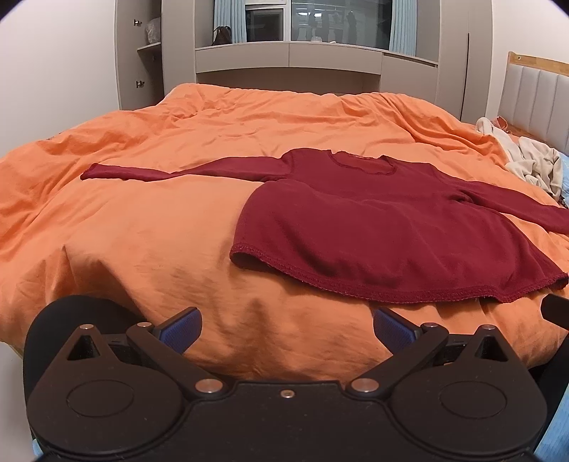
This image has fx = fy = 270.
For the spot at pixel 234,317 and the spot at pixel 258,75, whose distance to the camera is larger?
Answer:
the spot at pixel 258,75
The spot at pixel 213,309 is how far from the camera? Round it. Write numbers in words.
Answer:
seven inches
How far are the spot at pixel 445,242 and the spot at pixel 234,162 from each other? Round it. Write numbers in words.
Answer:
eighteen inches
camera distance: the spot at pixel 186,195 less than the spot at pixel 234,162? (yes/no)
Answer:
yes
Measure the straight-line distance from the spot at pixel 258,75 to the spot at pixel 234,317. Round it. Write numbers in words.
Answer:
eighty-four inches
